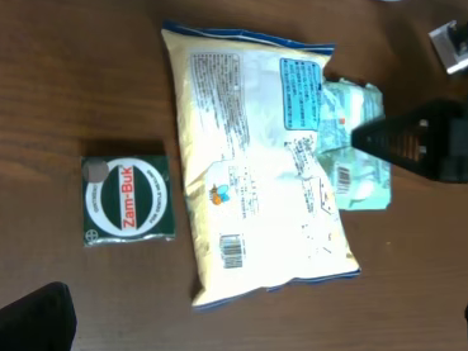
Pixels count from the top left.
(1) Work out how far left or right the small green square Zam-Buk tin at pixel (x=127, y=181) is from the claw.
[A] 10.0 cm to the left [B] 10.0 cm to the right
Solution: [A] 10.0 cm to the left
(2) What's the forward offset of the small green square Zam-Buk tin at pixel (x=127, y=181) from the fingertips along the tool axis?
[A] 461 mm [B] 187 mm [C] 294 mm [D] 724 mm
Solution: [B] 187 mm
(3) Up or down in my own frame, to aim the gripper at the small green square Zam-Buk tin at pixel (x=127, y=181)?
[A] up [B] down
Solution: [B] down
